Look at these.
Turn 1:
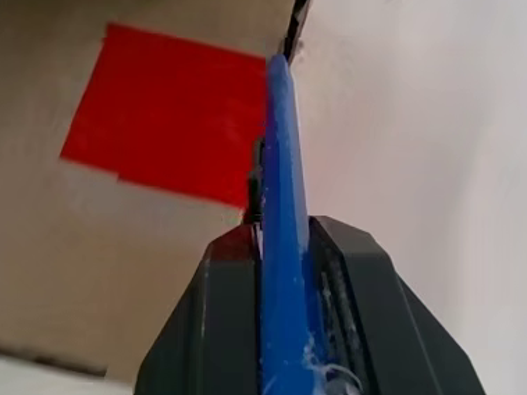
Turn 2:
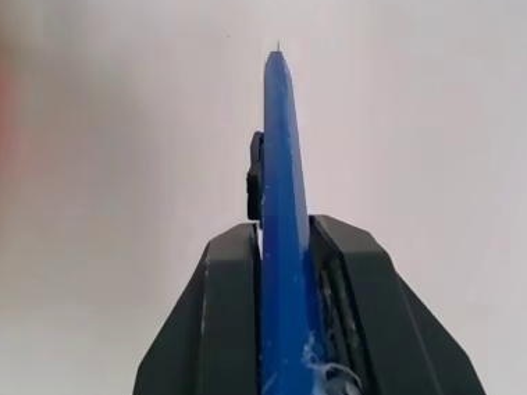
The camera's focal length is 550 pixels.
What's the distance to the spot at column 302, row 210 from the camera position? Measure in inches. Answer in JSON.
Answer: {"answer_in": 3.5}
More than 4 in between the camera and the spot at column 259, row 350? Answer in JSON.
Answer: {"answer": false}
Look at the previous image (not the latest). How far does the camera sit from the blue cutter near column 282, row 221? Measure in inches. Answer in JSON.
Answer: {"answer_in": 3.2}
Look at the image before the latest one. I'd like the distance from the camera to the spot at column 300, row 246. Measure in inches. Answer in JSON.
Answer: {"answer_in": 3.0}
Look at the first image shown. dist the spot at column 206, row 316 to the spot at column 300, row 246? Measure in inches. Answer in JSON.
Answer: {"answer_in": 0.7}
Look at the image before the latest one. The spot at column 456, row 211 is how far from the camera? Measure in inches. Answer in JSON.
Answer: {"answer_in": 8.2}
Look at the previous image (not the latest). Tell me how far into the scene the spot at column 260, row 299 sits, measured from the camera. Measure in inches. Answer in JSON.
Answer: {"answer_in": 2.7}
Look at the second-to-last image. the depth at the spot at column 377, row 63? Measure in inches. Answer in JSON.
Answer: {"answer_in": 8.5}
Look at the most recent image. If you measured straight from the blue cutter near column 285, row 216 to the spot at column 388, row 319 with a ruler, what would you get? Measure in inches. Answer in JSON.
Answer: {"answer_in": 1.0}
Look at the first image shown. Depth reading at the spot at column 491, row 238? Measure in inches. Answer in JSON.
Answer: {"answer_in": 8.1}
